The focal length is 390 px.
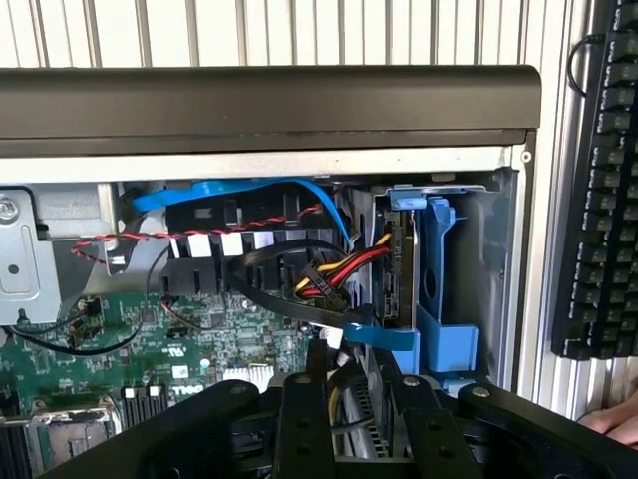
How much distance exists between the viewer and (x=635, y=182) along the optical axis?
330 mm

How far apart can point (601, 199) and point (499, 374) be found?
0.217m

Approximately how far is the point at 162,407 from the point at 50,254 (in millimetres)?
177

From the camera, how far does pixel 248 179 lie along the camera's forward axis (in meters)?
0.186

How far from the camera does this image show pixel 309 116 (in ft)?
0.554

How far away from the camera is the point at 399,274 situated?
0.203 m

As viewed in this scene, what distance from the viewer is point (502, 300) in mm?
206

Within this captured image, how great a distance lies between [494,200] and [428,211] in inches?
1.50

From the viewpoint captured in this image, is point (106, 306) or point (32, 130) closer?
point (32, 130)

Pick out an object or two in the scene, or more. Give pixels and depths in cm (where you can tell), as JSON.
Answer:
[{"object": "blue cable", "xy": [240, 189]}, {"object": "keyboard", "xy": [598, 199], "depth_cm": 33.3}, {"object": "disk", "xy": [402, 260], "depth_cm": 20.3}]

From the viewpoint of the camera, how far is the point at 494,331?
0.701ft

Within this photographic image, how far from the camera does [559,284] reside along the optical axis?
37.8 centimetres

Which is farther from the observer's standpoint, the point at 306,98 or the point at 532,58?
the point at 532,58

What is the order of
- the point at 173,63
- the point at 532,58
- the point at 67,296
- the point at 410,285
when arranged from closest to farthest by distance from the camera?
the point at 410,285, the point at 67,296, the point at 173,63, the point at 532,58

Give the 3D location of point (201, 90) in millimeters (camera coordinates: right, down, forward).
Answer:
(-49, -65, 164)

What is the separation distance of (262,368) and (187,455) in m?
0.267

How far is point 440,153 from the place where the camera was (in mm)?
177

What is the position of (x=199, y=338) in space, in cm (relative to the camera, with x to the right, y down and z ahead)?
(-10.3, 8.2, 33.9)
